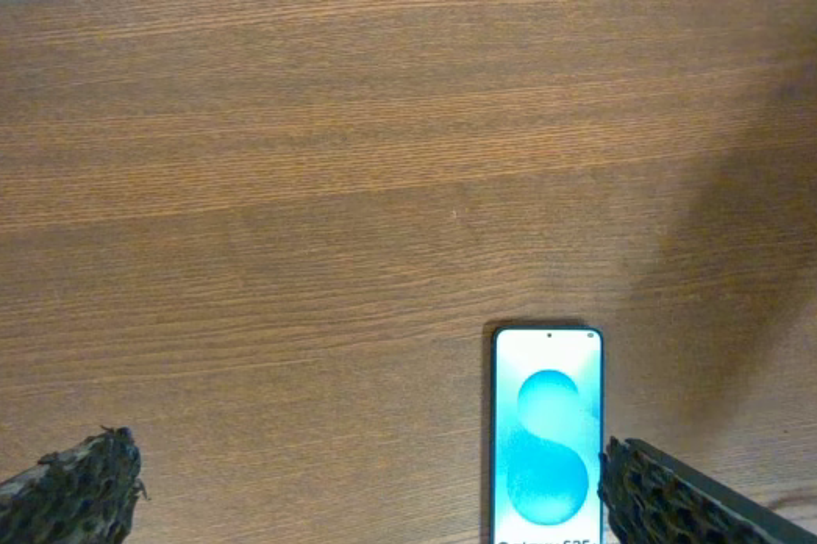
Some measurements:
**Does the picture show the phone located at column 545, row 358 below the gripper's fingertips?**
no

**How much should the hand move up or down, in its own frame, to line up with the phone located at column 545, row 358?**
down 4.9 inches

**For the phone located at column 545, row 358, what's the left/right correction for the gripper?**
right 4.4 inches

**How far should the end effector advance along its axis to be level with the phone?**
around 8.4 inches

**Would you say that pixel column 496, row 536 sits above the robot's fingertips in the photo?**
no

